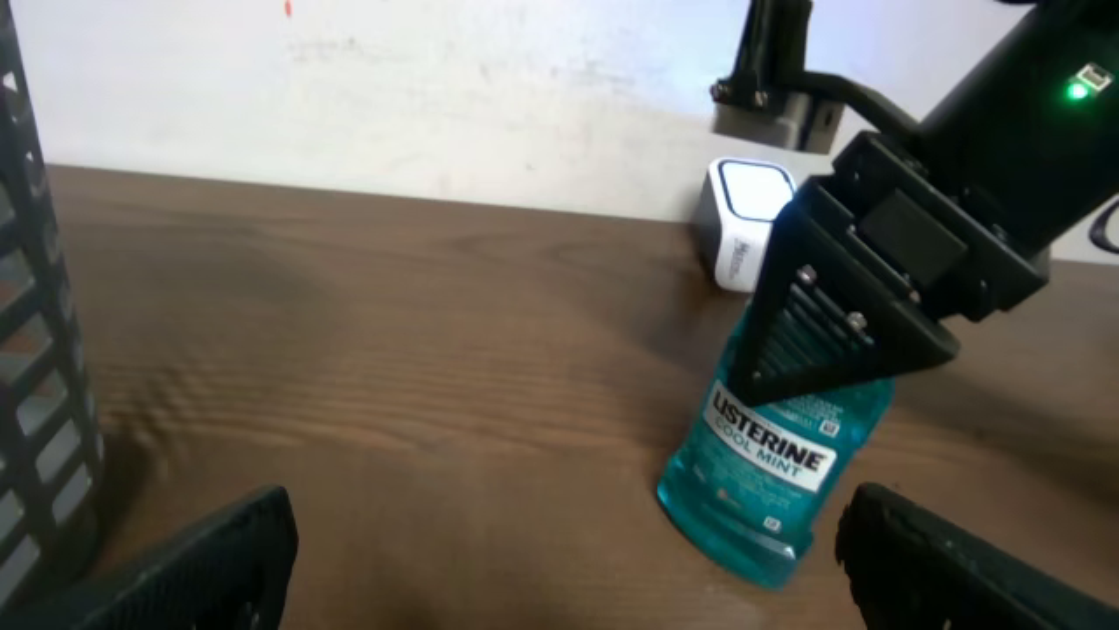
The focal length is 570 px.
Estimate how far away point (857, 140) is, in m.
0.178
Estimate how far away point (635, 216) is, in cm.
62.6
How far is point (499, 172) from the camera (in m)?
0.590
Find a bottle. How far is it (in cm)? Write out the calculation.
Position in the image: (759, 462)
Opposite edges: (695, 419), (833, 487)
Size in the image = √((833 − 695)² + (487 − 419)²) = 154 px
Actual size ≈ 6.6 cm
Distance = focal length × actual size ÷ size in the image = 570 × 6.6 ÷ 154 = 24.4 cm
